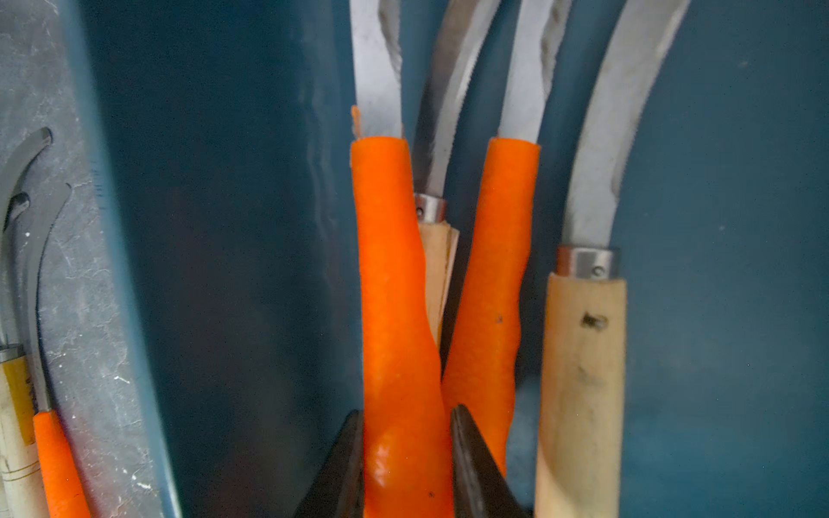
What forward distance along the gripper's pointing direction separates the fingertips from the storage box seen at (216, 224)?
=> 0.6 in
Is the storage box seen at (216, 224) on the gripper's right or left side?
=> Left
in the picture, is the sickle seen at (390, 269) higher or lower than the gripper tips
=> Higher
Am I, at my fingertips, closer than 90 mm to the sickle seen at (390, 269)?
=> Yes
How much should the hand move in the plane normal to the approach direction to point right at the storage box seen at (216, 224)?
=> 2.2 in to the left / 2.3 in up
